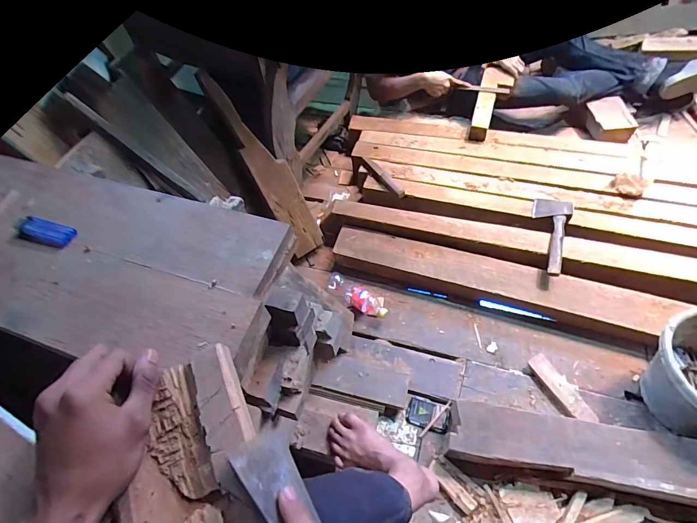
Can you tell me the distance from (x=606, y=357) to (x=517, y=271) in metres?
0.319

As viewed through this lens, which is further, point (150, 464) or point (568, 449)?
point (568, 449)

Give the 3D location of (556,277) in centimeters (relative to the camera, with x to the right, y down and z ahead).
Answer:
(58.1, 4.5, 108.3)

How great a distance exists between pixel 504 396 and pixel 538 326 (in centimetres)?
23.7

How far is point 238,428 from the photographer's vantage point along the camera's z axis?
314mm

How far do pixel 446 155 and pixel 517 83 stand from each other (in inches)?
15.84

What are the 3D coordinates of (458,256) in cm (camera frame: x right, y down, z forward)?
(32.4, -1.4, 113.7)

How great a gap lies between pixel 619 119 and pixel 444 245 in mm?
865

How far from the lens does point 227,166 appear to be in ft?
3.352

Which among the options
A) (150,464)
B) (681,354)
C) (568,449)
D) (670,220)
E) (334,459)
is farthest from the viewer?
(670,220)

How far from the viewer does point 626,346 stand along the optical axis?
3.460 feet

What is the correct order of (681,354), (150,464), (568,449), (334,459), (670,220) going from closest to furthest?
(150,464)
(334,459)
(568,449)
(681,354)
(670,220)

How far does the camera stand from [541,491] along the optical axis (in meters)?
0.876

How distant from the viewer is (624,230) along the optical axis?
3.681 ft

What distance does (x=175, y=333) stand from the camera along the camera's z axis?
1.271ft

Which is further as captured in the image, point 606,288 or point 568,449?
point 606,288

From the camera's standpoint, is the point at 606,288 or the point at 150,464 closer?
the point at 150,464

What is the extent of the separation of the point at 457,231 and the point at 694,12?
1774mm

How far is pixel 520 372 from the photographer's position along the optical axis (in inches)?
40.19

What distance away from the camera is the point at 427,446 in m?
0.939

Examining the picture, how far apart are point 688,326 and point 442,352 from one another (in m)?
0.588

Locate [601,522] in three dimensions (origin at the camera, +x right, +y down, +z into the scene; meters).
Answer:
(0.539, 0.555, 0.825)

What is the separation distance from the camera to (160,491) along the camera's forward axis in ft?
1.022
